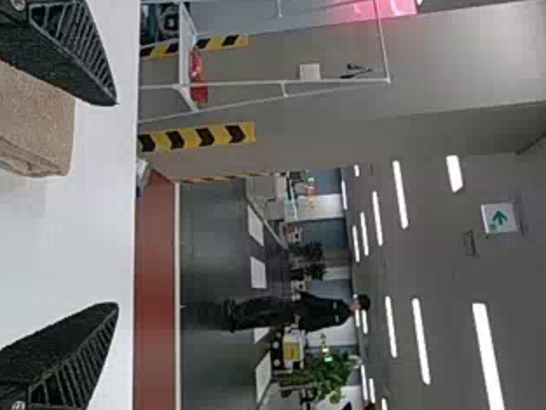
**What's the depth to point 156,210? Give it in m. Just the number.**
2.9

**How far does point 142,356 lie from the point of view of this shot? Give it in m. Just the number.**
2.5

**Do you think point 334,109 or point 184,257 is closer to the camera?**
point 334,109

